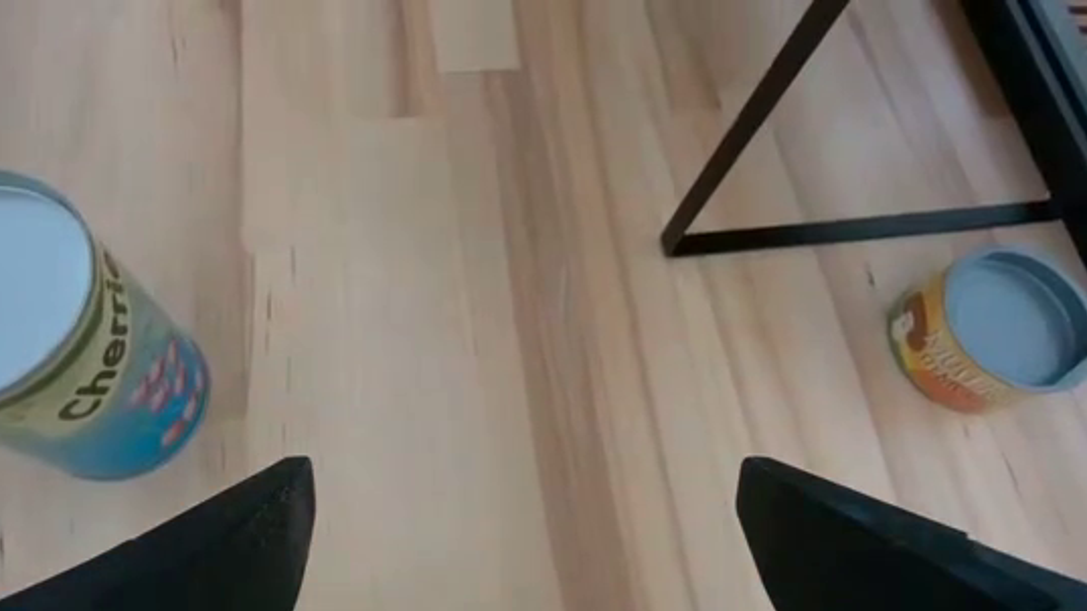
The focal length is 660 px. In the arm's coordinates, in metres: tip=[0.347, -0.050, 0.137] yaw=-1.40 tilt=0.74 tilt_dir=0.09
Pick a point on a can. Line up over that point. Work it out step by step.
Can: pixel (5, 336)
Going straight down, the gripper lands at: (474, 563)
Gap right in the picture ≈ -0.124 m
Gap up in the picture ≈ 0.043 m
Picture right, in the arm's axes = (cos(yaw), sin(yaw)) = (cos(-1.40), sin(-1.40)) = (0.170, -0.985)
Picture up, in the arm's axes = (-sin(yaw), cos(yaw)) = (0.985, 0.170)
Move = gap right · picture right + gap up · picture up = -0.124 · (0.170, -0.985) + 0.043 · (0.985, 0.170) = (0.021, 0.129) m
Goal = tip + move = (0.347, -0.050) + (0.021, 0.129) = (0.368, 0.079) m
Length of the move = √(0.021² + 0.129²) = 0.131 m
Lined up before moving (within 0.02 m)? 0.131 ≥ 0.02, so no
